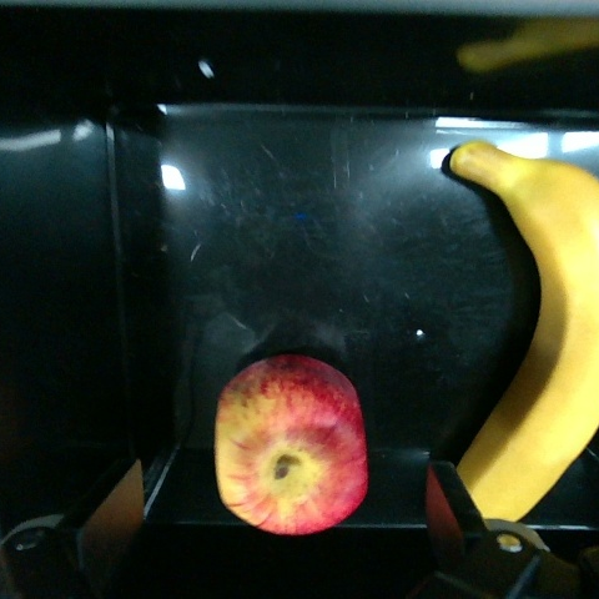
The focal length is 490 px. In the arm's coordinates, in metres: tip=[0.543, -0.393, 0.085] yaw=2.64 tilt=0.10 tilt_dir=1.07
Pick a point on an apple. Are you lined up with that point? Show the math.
Apple: pixel (292, 443)
Where the gripper would land: (288, 453)
Gap right in the picture ≈ 0.002 m
Gap up in the picture ≈ 0.005 m
Picture right, in the arm's axes = (cos(yaw), sin(yaw)) = (cos(2.64), sin(2.64)) = (-0.877, 0.481)
Picture up, in the arm's axes = (-sin(yaw), cos(yaw)) = (-0.481, -0.877)
Move = gap right × picture right + gap up × picture up = 0.002 × (-0.877, 0.481) + 0.005 × (-0.481, -0.877) = (-0.004, -0.003) m
Goal = tip + move = (0.543, -0.393) + (-0.004, -0.003) = (0.539, -0.396) m
Distance to move = √((-0.004)² + (-0.003)²) = 0.005 m
Lined up (within 0.02 m)? 0.005 < 0.02, so yes
